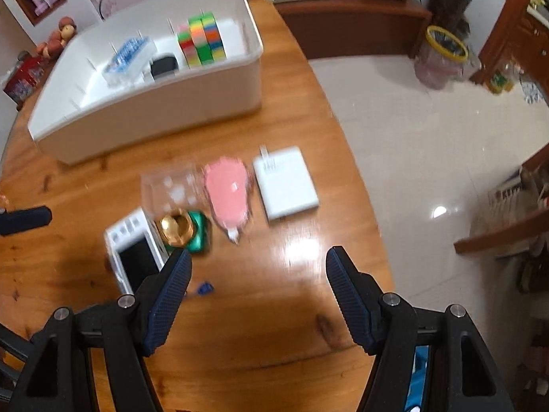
What gripper opening do I need for the white charger (centimeters)? A rough figure will do. -> roughly 4 cm
If you measured straight from the low wooden sideboard at pixel (343, 13) to the white charger at pixel (286, 182) with a ruler, what would you get (centimeters)? A rough figure will do. -> roughly 106 cm
What's the depth to the low wooden sideboard (centimeters)? A rough figure will do. -> roughly 84 cm
Depth of the white charger from the viewer (centimeters)? A rough figure will do. -> roughly 20 cm
